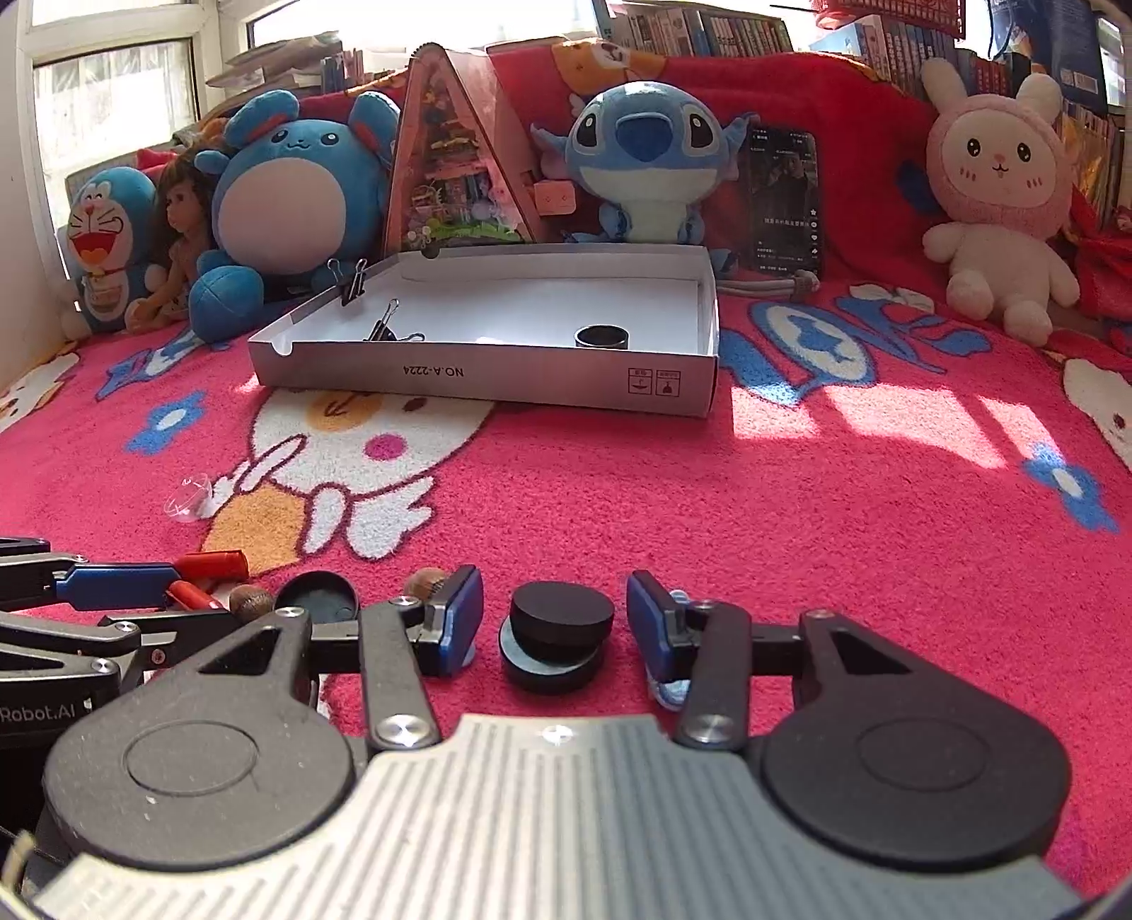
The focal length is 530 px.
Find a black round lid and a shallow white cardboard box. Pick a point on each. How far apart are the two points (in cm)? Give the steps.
Black round lid: pixel (567, 614), depth ≈ 14.0 cm
Shallow white cardboard box: pixel (497, 314), depth ≈ 38.8 cm
Gap across the image ≈ 15.5 cm
Depth gap = 38.8 - 14.0 = 24.8 cm
Distance = sqrt(gap across the image^2 + depth gap^2) = sqrt(15.5^2 + 24.8^2) = 29.2 cm
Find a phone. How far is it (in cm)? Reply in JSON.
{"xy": [776, 158], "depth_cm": 43.6}
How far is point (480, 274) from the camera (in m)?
0.471
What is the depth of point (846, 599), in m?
0.162
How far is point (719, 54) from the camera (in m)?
0.455
